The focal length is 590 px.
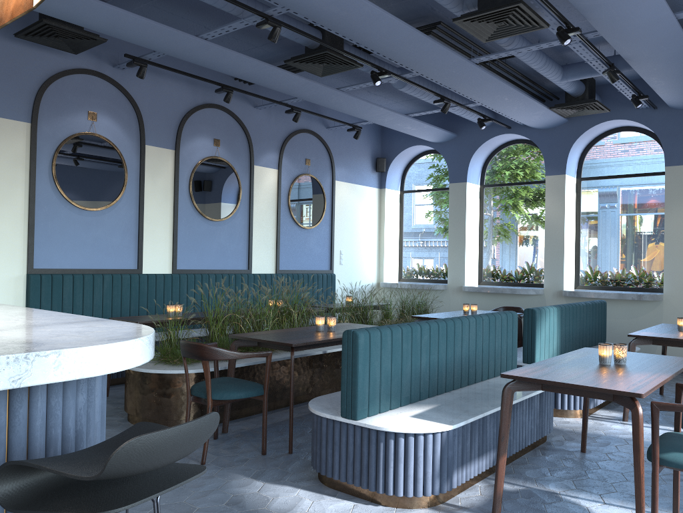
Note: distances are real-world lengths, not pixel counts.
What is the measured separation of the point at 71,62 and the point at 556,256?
6.81 m

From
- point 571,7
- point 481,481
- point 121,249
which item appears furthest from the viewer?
point 121,249

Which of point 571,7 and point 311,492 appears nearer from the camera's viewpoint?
point 311,492

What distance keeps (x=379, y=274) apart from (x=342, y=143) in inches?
96.5

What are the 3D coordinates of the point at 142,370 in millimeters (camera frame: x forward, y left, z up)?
(4597, 1547, -884)

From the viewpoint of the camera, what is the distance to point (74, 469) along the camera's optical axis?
132 centimetres

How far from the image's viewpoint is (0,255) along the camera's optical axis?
581 cm

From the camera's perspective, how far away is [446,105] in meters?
7.54

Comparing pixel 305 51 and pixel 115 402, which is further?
pixel 305 51

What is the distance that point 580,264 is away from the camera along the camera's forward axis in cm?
894

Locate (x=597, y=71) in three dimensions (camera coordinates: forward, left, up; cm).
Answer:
(688, -297, 214)

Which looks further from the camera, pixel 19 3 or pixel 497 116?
pixel 497 116

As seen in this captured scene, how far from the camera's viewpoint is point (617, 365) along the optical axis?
11.5 ft

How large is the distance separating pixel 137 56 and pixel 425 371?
5.27 meters

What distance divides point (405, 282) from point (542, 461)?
638cm

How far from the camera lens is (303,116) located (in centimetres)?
914

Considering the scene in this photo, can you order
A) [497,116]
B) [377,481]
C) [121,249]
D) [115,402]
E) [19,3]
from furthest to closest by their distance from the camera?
1. [497,116]
2. [121,249]
3. [115,402]
4. [377,481]
5. [19,3]

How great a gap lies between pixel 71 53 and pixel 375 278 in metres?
6.10

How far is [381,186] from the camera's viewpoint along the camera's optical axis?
10705 mm

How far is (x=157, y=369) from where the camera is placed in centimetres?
458

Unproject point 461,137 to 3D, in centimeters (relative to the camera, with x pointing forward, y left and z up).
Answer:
(971, -198, 194)

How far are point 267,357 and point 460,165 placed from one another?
21.5 ft

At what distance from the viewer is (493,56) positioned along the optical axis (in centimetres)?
610
